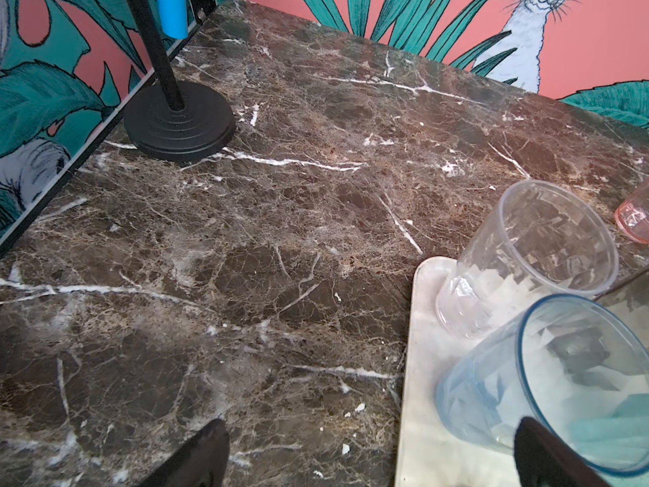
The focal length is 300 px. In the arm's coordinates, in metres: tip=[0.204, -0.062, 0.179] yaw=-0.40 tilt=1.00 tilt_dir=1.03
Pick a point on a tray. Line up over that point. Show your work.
Tray: pixel (445, 467)
Spot straight below the gripper: (320, 443)
Offset right in the picture ≈ 0.102 m
Offset up in the picture ≈ -0.017 m
Picture right, in the arm's axes = (cos(yaw), sin(yaw)) = (cos(-0.40), sin(-0.40)) = (0.921, -0.389)
Picture up, in the arm's axes = (-sin(yaw), cos(yaw)) = (0.389, 0.921)
Move = offset right * picture right + offset up * picture up = 0.102 * (0.921, -0.389) + (-0.017) * (0.389, 0.921) = (0.087, -0.055) m
New position = tip + move = (0.204, -0.062) + (0.087, -0.055) = (0.291, -0.117) m
Length of the move = sqrt(0.087^2 + (-0.055)^2) = 0.103 m
Already lined up (within 0.02 m)? 0.103 >= 0.02, so no
